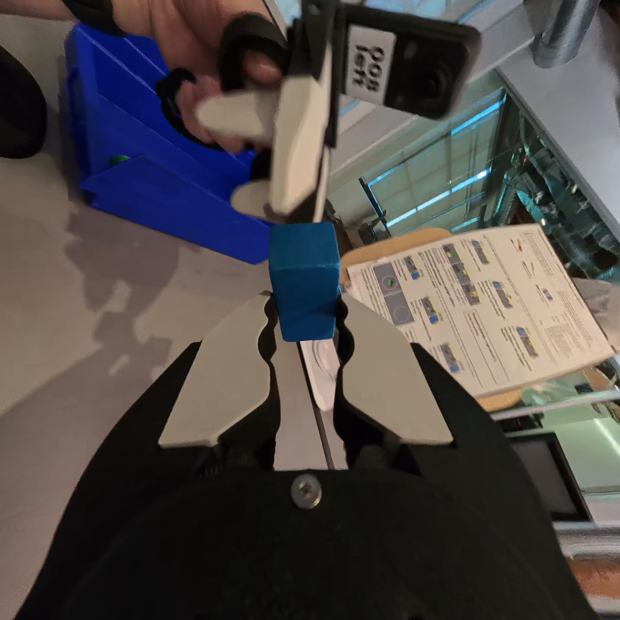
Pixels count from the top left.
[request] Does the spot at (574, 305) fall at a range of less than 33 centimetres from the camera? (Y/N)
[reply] N
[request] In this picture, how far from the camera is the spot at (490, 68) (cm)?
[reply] 250.9 centimetres
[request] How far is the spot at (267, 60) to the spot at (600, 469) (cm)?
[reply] 473.8 centimetres
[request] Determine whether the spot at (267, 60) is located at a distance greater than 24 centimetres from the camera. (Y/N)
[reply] N
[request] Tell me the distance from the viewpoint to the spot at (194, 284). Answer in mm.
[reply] 353 millimetres
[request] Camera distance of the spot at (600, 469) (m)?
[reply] 2.932 metres
